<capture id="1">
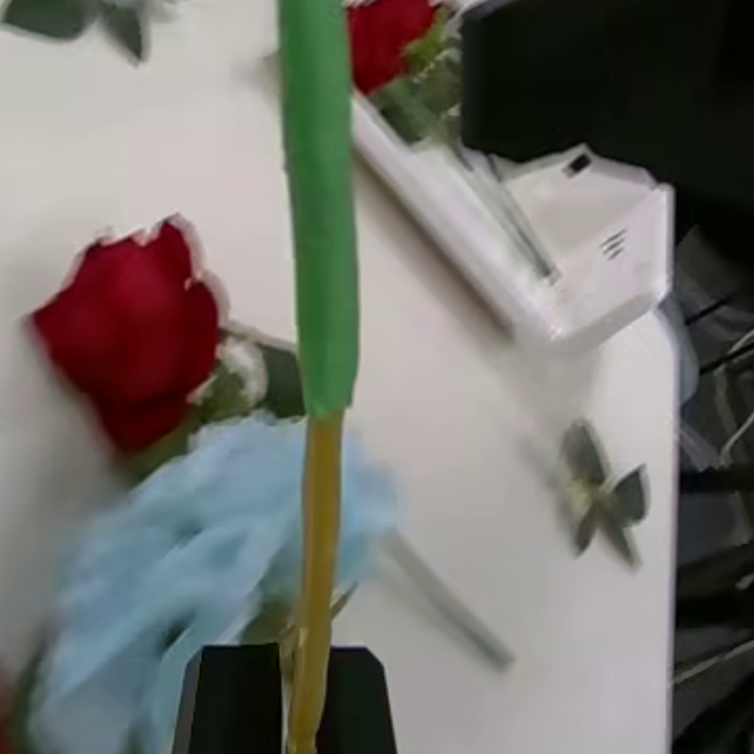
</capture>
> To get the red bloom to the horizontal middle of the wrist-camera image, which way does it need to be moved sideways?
right
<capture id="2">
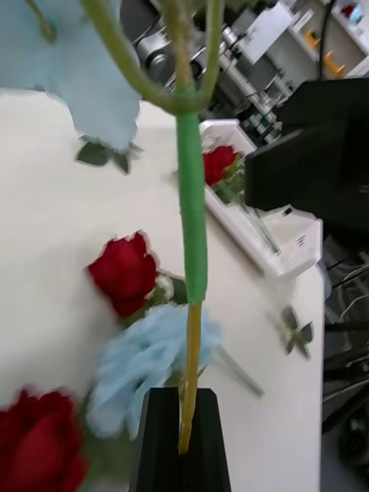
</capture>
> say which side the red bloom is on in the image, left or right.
left
